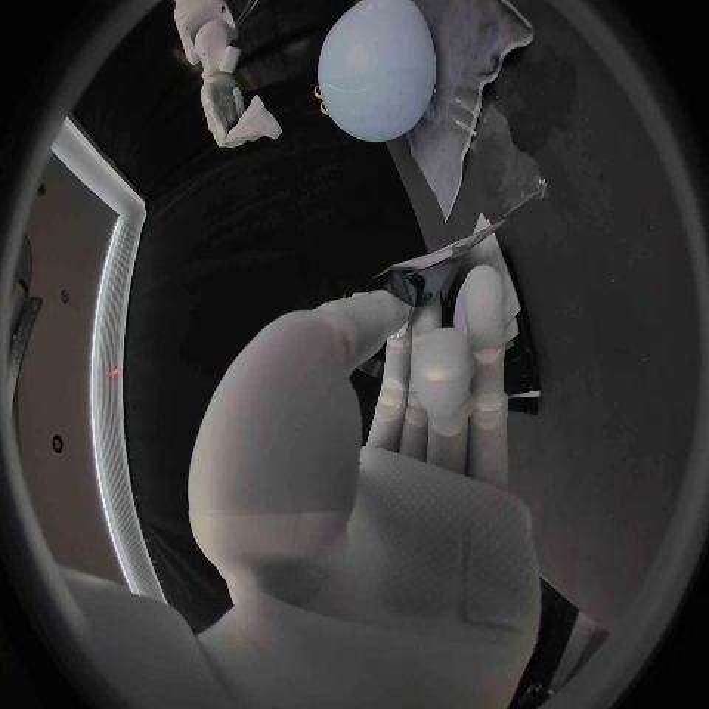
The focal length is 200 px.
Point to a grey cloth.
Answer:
(477, 86)

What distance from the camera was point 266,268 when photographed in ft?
2.558

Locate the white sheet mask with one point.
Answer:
[244,121]

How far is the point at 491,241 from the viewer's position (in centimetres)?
20.7

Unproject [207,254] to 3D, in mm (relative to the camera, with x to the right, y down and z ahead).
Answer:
(-752, -410, 797)

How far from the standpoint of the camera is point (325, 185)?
0.805 metres

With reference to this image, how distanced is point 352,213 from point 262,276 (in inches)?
17.48

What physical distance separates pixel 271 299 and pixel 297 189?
45.8 centimetres

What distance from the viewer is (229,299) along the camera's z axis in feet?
2.530

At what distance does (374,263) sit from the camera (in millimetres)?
730

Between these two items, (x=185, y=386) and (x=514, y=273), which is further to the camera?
(x=185, y=386)

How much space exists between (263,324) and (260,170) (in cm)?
71.7

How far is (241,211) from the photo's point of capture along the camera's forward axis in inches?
32.02

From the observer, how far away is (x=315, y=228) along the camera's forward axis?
787 millimetres

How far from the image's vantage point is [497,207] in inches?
7.24

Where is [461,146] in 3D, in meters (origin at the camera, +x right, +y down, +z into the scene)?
(0.149, -0.237, 0.200)

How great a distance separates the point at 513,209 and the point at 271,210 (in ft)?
3.174

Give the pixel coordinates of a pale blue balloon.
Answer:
(377, 67)

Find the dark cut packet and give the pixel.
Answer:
(461, 248)

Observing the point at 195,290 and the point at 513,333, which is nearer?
the point at 513,333
